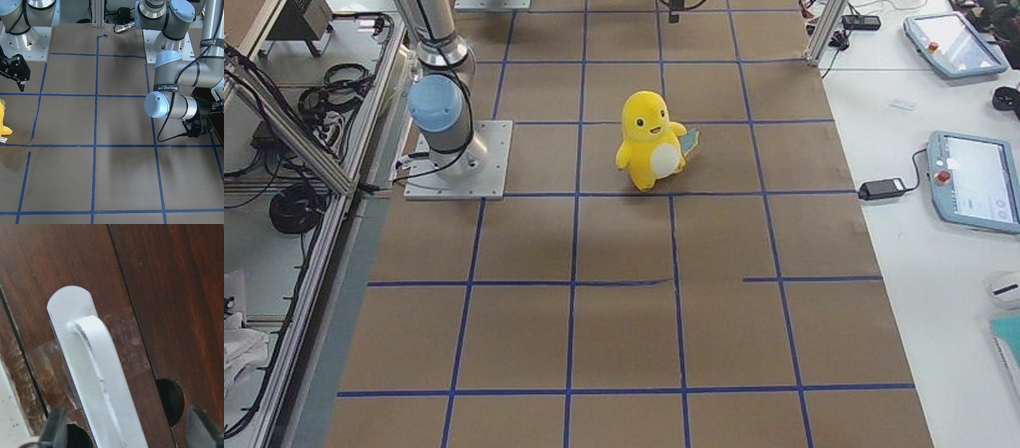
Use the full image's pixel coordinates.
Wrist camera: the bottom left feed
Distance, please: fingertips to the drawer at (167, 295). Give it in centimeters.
The gap is 9.2 centimeters.
